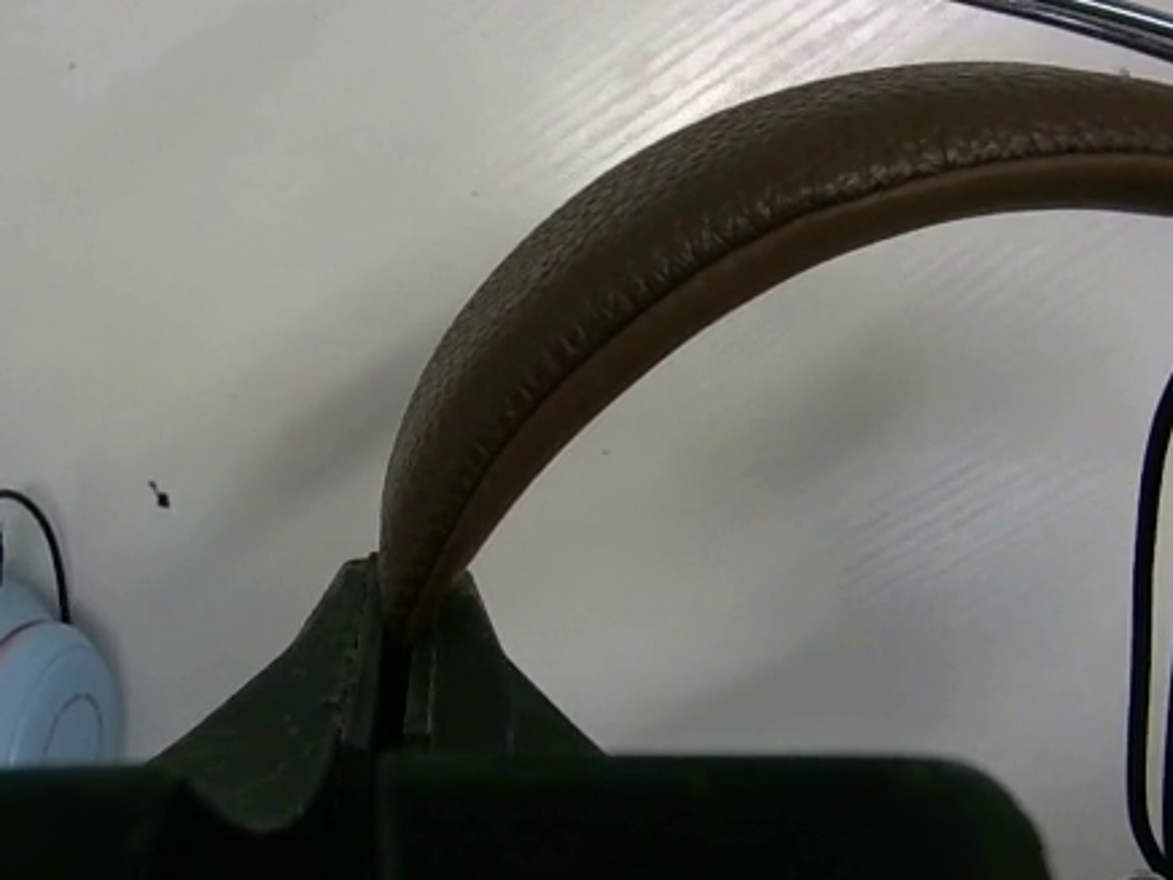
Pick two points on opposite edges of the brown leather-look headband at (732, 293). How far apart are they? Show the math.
Real span ~ 8.8 cm
Edge pixels: (390, 458), (1163, 86)
Span in the image = sqrt((1163 - 390)**2 + (458 - 86)**2) = 858 px
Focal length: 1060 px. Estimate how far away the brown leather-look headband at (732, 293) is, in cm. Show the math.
Distance = focal length * real span / span in the image = 1060 * 8.8 / 858 = 10.9 cm
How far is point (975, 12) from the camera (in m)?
0.27
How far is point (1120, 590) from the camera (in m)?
0.29
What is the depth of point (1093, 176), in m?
0.10
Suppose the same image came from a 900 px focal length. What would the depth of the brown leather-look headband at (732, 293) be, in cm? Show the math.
Distance = focal length * real span / span in the image = 900 * 8.8 / 858 = 9.2 cm
